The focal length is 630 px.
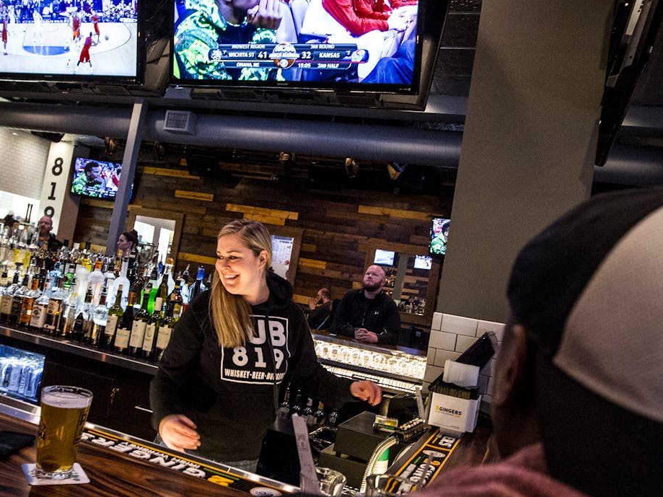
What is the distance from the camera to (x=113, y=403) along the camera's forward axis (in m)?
3.48

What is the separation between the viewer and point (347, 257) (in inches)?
366

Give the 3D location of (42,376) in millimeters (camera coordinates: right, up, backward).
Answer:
(-1730, -762, -3748)

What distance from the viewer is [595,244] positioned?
488mm

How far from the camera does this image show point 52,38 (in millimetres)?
4077

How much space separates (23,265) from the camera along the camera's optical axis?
4582 mm

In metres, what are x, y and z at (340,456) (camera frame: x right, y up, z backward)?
(0.03, -0.59, -1.80)

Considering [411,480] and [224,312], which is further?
[224,312]

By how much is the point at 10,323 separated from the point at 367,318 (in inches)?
123

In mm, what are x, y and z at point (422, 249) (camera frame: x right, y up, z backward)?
(1300, -19, -9023)

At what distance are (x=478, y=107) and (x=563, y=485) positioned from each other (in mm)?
2969

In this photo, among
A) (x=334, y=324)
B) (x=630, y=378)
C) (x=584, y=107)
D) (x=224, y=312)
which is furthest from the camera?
(x=334, y=324)

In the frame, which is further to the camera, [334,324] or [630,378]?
[334,324]

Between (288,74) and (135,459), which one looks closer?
(135,459)

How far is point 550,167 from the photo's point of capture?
10.1 feet

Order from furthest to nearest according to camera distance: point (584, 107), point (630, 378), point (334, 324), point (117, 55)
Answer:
point (334, 324)
point (117, 55)
point (584, 107)
point (630, 378)

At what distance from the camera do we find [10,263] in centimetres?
457

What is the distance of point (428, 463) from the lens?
189 cm

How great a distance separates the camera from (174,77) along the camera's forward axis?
3779mm

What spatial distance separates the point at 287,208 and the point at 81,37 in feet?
19.1

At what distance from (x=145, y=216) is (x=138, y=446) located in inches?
365

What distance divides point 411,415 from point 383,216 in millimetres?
6792

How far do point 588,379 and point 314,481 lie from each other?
922 mm
